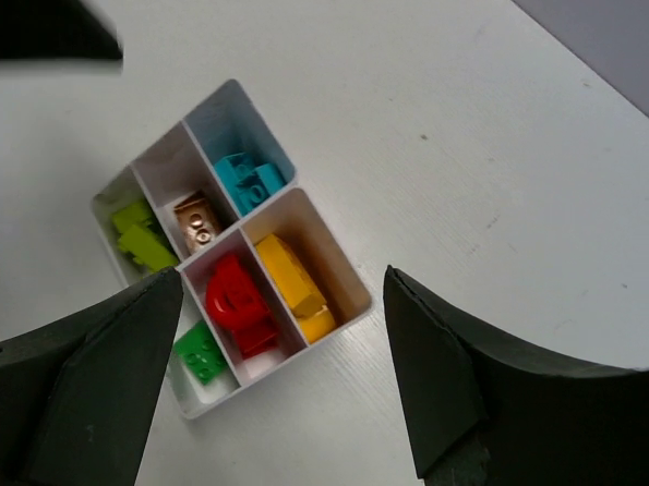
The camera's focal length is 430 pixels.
The approach depth from the fingertips to the green brick at pixel (196, 349) is about six centimetres.
Measured against the claw, the green brick at pixel (196, 349) lies left.
